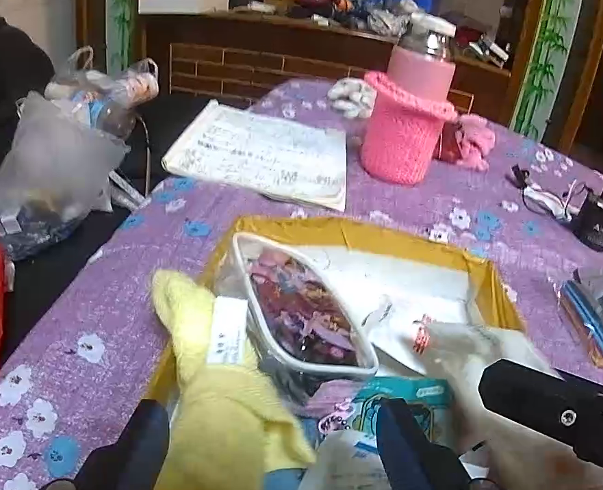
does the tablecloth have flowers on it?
Yes, it has a flower pattern.
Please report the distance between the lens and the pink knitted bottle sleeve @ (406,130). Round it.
The photo places the pink knitted bottle sleeve @ (406,130) at a depth of 41 centimetres.
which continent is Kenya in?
Kenya is in Africa.
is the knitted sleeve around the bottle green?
No, the knitted sleeve is pink.
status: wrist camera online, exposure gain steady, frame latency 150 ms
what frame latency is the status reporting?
The frame latency is 150 ms.
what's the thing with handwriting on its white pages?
It's a notebook.
